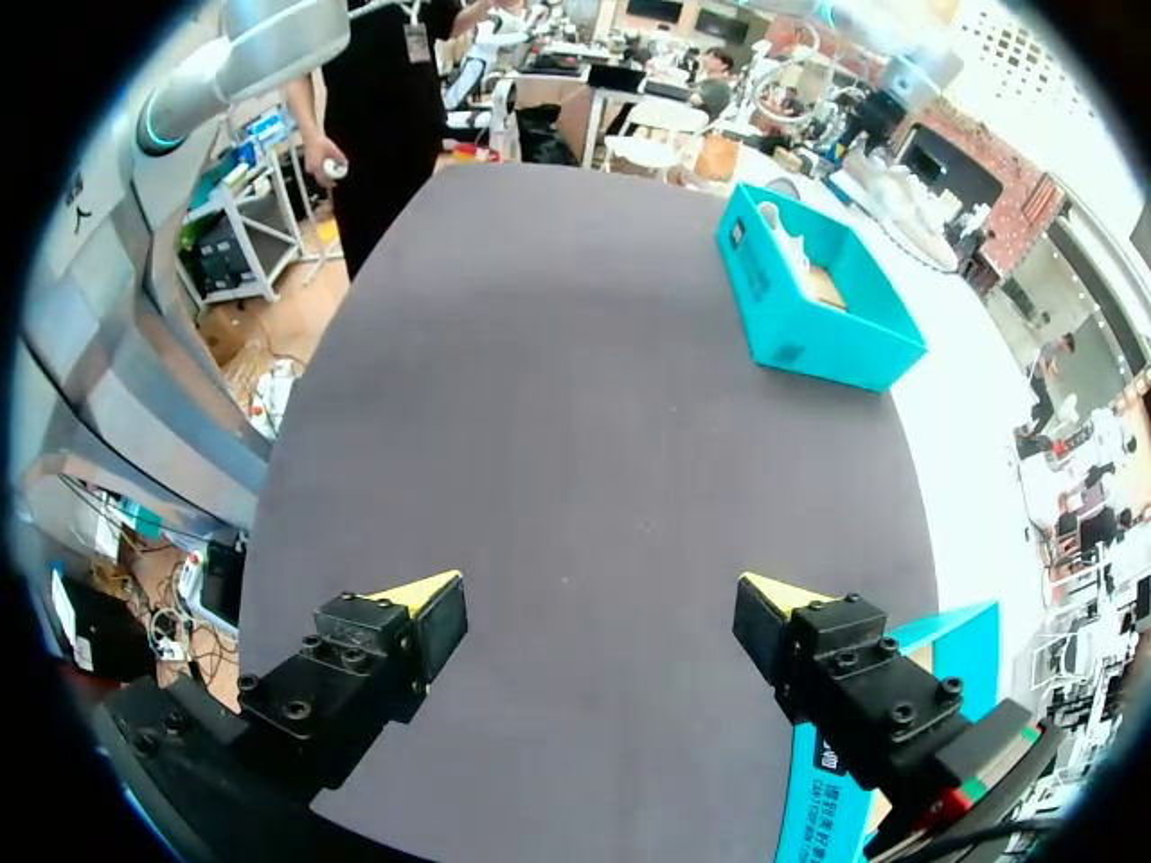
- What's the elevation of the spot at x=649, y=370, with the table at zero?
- 0.000 m.
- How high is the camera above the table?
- 0.374 m.
